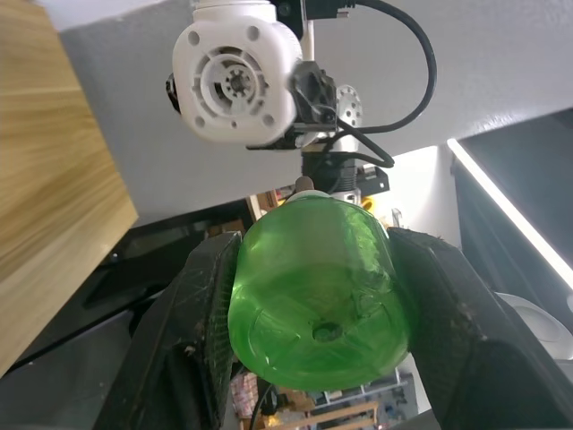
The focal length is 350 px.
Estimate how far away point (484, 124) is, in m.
0.840
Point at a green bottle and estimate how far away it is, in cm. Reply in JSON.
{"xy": [317, 318], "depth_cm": 8.3}
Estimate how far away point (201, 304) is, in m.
0.067
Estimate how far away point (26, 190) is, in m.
0.322
